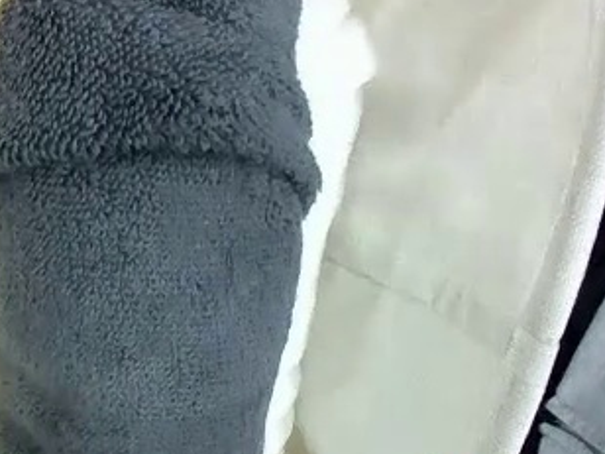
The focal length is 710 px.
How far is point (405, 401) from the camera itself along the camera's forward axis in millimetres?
255

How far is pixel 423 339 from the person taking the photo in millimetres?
252

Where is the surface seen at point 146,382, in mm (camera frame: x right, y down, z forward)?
(-34, 33, 149)

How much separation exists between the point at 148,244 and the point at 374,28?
17.3cm

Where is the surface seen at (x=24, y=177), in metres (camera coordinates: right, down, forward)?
(-0.058, -0.011, 0.141)

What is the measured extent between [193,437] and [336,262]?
134 millimetres

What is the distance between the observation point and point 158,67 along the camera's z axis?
0.460ft

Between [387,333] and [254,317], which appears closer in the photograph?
[254,317]

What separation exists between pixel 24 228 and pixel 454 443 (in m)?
0.16

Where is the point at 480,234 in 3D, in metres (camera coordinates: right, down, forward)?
(0.060, 0.002, 0.235)

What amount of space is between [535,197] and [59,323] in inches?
5.73

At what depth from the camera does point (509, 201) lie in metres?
0.22

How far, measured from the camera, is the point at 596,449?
0.42 metres

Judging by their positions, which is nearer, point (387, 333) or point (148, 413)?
point (148, 413)

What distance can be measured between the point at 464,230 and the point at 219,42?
0.412 ft

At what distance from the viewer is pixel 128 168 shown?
0.464 ft

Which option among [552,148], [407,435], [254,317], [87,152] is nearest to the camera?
[87,152]

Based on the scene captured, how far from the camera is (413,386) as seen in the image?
9.99 inches

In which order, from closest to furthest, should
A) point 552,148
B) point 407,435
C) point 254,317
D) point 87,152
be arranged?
point 87,152 → point 254,317 → point 552,148 → point 407,435

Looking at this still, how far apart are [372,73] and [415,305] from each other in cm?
9.2

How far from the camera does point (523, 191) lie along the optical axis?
0.22 metres

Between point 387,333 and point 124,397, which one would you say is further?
point 387,333

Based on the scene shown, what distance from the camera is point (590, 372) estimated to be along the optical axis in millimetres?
437
